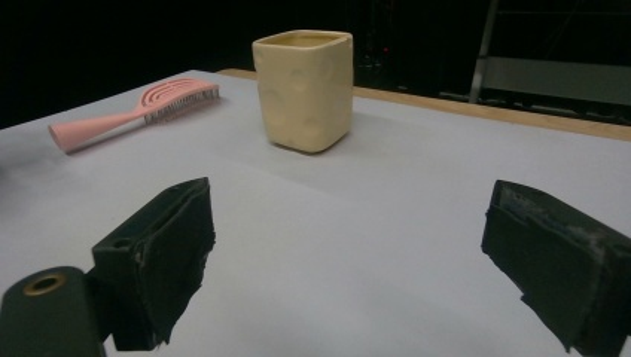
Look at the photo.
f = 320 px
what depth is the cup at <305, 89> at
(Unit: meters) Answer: Maybe 0.302 meters.
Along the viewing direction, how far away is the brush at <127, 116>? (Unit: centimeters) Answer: Maybe 41.3 centimeters.
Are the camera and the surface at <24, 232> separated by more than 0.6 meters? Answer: no
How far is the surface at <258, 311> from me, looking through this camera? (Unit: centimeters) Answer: That's 19.5 centimeters.
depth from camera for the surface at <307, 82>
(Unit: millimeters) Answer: Roughly 298 millimeters from the viewpoint.
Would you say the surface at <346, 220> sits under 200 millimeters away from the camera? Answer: no
